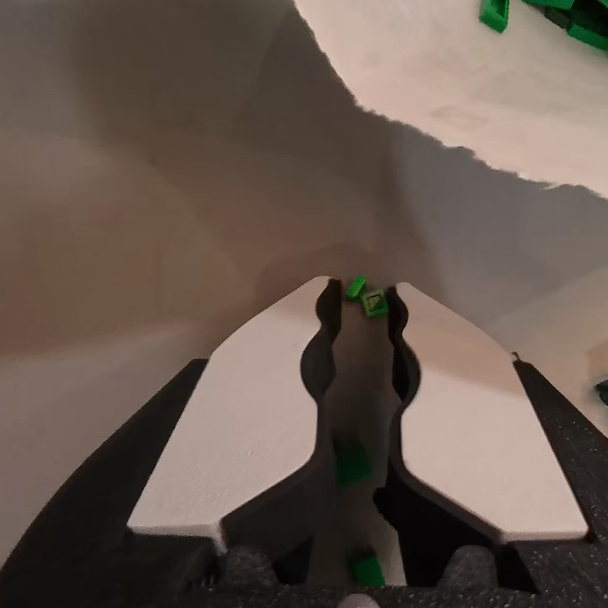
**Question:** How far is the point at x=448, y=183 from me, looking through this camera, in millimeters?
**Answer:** 149 mm.

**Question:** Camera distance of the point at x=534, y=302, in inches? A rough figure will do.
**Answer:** 6 in.

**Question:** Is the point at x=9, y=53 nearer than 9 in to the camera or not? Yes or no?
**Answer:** Yes.

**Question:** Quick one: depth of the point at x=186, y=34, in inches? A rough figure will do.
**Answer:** 6 in.

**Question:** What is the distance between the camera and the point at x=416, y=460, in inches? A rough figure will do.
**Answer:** 3 in.

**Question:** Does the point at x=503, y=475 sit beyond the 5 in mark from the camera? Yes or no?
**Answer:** No.

